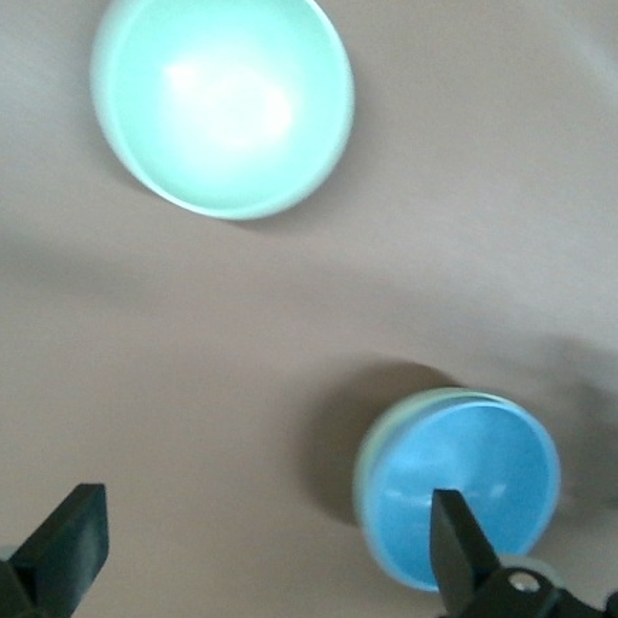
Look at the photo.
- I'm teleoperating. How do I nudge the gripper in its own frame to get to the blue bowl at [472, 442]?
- 13.2 cm right, 5.4 cm down and 23.0 cm forward.
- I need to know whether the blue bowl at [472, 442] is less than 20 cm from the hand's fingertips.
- No.
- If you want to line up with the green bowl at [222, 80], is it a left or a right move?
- Left.
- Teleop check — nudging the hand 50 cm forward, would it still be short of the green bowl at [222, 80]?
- No.
